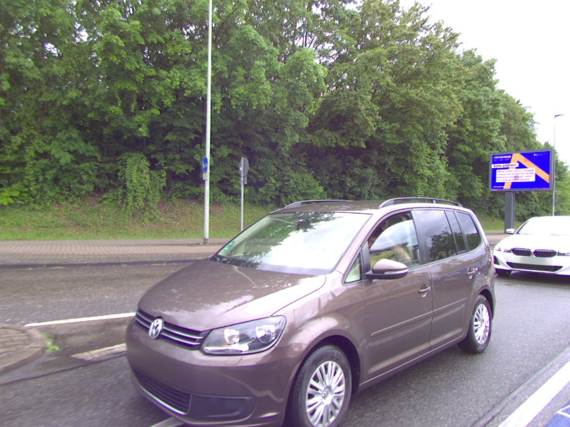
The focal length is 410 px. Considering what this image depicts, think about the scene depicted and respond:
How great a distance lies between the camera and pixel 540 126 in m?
47.4

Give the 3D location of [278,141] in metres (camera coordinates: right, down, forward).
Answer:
(-0.44, -4.05, 24.15)

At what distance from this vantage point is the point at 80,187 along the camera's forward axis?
1764 cm

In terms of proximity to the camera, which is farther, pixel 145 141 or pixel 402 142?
pixel 402 142

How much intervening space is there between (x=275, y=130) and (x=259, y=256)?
2054cm

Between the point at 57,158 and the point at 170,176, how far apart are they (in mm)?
5612

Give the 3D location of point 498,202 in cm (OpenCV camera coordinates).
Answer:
(2124, -108, 4389)

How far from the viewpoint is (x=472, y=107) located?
32645mm

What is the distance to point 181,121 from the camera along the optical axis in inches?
703

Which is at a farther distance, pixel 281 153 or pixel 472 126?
pixel 472 126

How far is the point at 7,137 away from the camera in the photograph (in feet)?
50.8

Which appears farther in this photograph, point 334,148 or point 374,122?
point 334,148

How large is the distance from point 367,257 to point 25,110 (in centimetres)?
1668

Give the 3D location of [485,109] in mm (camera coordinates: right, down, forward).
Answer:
(15447, -7829, 33825)

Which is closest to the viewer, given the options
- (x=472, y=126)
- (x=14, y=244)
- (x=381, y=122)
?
(x=14, y=244)

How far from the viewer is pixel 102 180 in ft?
60.7

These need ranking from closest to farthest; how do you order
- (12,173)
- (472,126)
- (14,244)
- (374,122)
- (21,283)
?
(21,283) < (14,244) < (12,173) < (374,122) < (472,126)

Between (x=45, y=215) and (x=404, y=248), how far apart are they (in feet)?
55.1

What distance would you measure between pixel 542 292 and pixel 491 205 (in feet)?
128

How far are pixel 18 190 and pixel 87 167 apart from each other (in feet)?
9.79

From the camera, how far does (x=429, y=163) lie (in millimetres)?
27803

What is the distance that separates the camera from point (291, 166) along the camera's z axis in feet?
87.6

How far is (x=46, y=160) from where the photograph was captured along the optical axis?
16.0 m
